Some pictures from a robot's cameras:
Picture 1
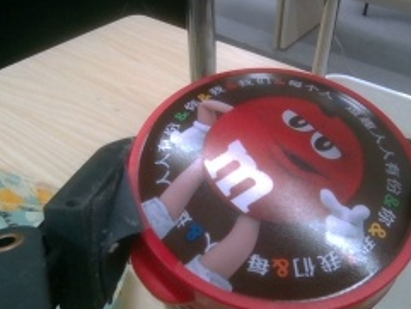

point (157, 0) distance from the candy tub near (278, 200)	143.2 cm
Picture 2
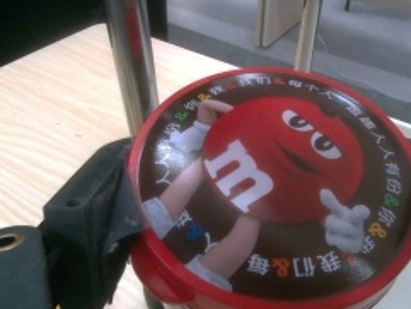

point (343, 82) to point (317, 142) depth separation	151.0 cm
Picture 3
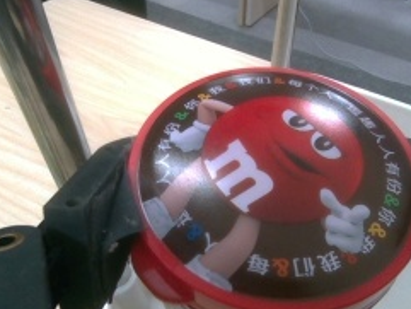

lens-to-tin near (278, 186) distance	7.7 cm
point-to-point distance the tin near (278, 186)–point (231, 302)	2.5 cm
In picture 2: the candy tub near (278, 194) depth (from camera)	7.6 cm
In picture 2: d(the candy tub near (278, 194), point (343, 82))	166.4 cm
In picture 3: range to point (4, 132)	33.4 cm
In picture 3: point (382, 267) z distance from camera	6.8 cm
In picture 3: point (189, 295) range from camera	6.9 cm
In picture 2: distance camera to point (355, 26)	197.5 cm
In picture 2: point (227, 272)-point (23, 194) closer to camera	Point (227, 272)
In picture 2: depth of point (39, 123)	40.5 cm
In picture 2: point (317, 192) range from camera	7.6 cm
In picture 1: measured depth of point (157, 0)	137.0 cm
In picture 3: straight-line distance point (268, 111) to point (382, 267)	4.2 cm
